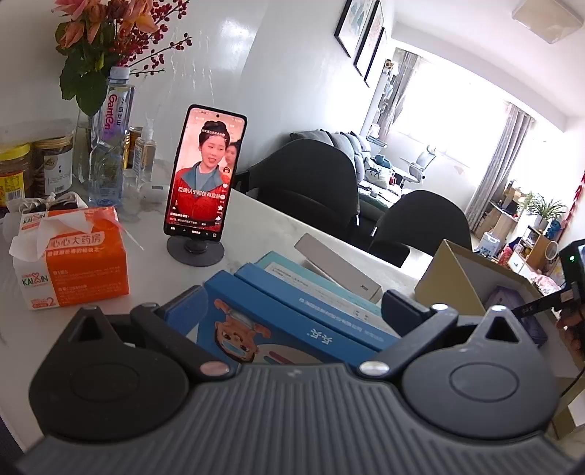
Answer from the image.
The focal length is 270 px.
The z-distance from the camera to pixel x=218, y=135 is 304 mm.
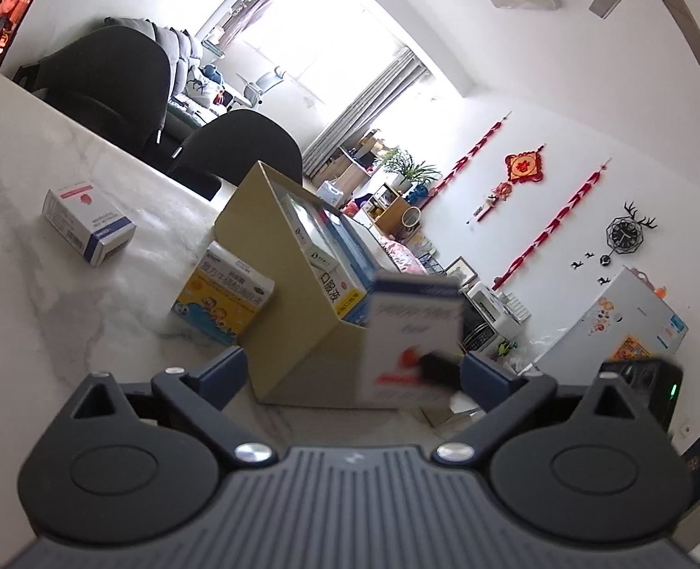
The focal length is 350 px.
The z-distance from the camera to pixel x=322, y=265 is 390 mm.
